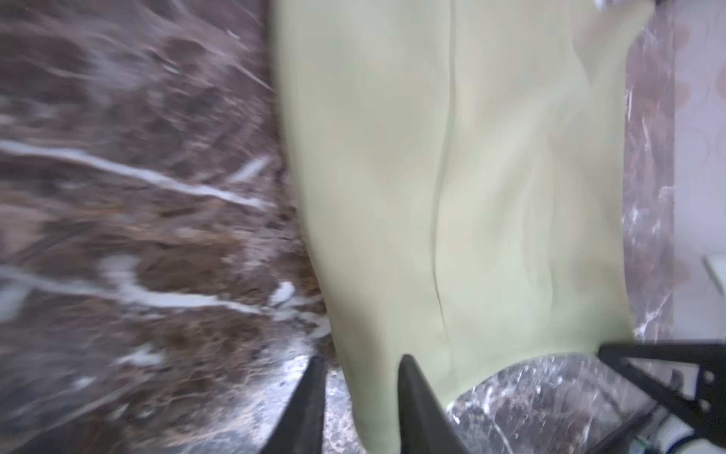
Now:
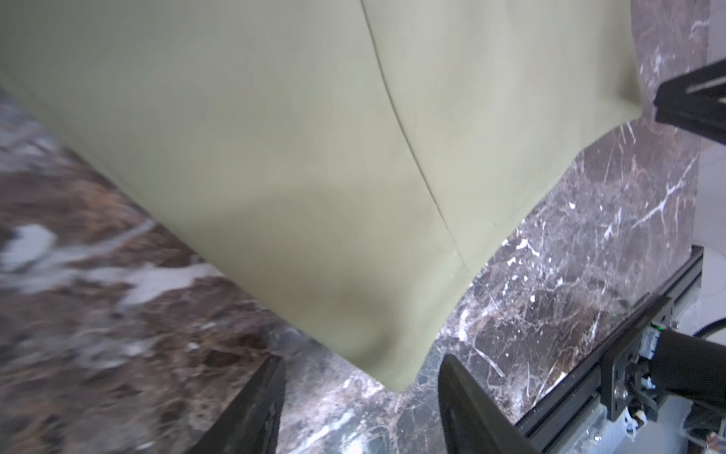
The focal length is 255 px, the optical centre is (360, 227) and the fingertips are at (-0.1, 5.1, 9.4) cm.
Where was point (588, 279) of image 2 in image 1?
[583, 381]
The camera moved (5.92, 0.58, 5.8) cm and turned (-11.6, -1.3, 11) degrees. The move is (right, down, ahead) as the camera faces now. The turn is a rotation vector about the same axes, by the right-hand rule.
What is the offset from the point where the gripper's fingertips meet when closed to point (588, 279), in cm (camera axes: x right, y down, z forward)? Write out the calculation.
Match in image 1: (583, 381)
Lens distortion: small
Corrected for the turn = (583, 381) rotated by (11.6, 1.3, -11) degrees = (595, 279)
Shift in x = 595 - 588 = 7 px, too small to triangulate
Estimated depth ≈ 23.7 cm
Right of the camera ≈ 21.4 cm
Down from the camera ≈ 4.6 cm
From the fingertips = (right, down, depth) - fingertips = (21.4, 4.6, 23.7) - (-0.1, 5.1, 9.4) = (21.5, -0.5, 14.3) cm
Is that point where the fingertips would close? no
